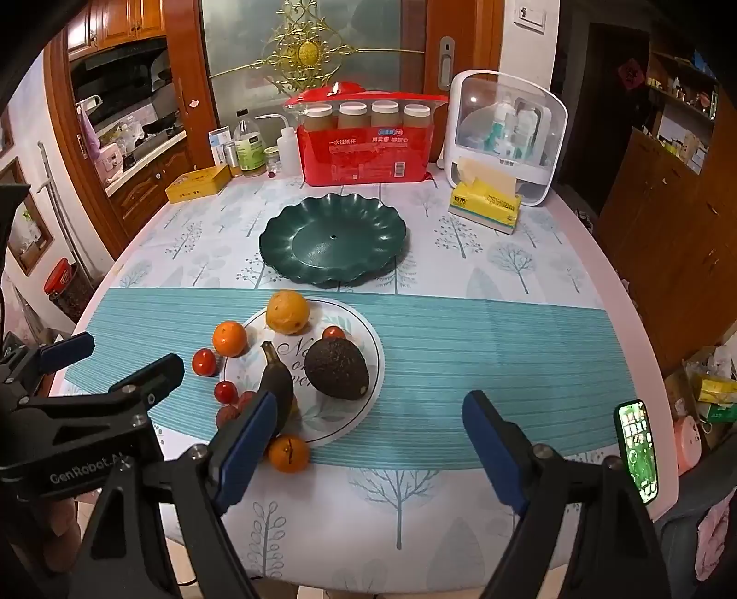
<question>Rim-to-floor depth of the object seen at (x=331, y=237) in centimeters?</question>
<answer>1.8 centimeters.</answer>
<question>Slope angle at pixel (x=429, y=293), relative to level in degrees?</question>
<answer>0 degrees.</answer>
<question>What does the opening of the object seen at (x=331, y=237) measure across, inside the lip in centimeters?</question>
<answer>21.7 centimeters.</answer>
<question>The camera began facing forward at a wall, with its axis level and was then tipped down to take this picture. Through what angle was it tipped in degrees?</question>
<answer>50 degrees.</answer>
